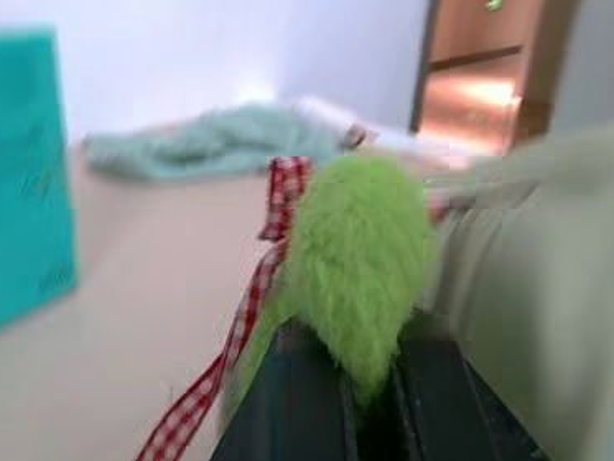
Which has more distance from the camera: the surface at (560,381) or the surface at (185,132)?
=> the surface at (185,132)
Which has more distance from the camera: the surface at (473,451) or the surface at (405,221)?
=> the surface at (405,221)
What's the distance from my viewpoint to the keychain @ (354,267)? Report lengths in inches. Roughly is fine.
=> approx. 3 inches
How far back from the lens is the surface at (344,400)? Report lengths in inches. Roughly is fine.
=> approx. 3 inches
